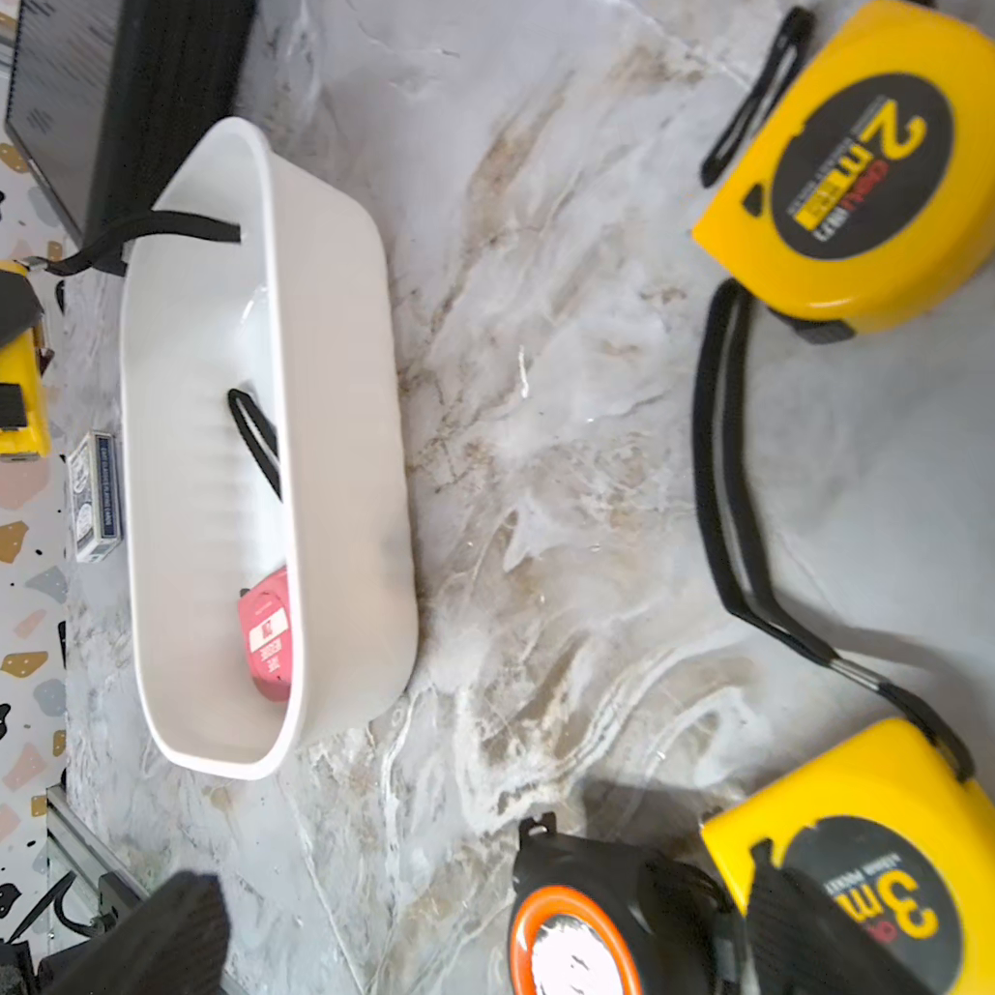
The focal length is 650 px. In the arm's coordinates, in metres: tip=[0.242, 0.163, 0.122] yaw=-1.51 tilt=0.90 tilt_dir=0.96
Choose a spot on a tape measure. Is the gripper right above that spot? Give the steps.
Tape measure: pixel (866, 202)
Spot straight below the gripper: (785, 753)
Error right in the picture ≈ 0.030 m
Error up in the picture ≈ 0.116 m
Picture right, in the arm's axes = (cos(yaw), sin(yaw)) = (cos(-1.51), sin(-1.51)) = (0.061, -0.998)
Picture up, in the arm's axes = (-sin(yaw), cos(yaw)) = (0.998, 0.061)
Move = error right · picture right + error up · picture up = 0.030 · (0.061, -0.998) + 0.116 · (0.998, 0.061) = (0.118, -0.023) m
Target = tip + move = (0.242, 0.163) + (0.118, -0.023) = (0.360, 0.140) m
Distance to move = √(0.118² + (-0.023)²) = 0.120 m
Lined up (within 0.02 m)? 0.120 ≥ 0.02, so no
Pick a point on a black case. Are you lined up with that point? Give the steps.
Black case: pixel (131, 24)
Spot straight below the gripper: (785, 753)
Error right in the picture ≈ -0.304 m
Error up in the picture ≈ 0.312 m
Picture right, in the arm's axes = (cos(yaw), sin(yaw)) = (cos(-1.51), sin(-1.51)) = (0.061, -0.998)
Picture up, in the arm's axes = (-sin(yaw), cos(yaw)) = (0.998, 0.061)
Move = error right · picture right + error up · picture up = -0.304 · (0.061, -0.998) + 0.312 · (0.998, 0.061) = (0.293, 0.322) m
Target = tip + move = (0.242, 0.163) + (0.293, 0.322) = (0.535, 0.485) m
Distance to move = √(0.293² + 0.322²) = 0.435 m
Lined up (within 0.02 m)? 0.435 ≥ 0.02, so no
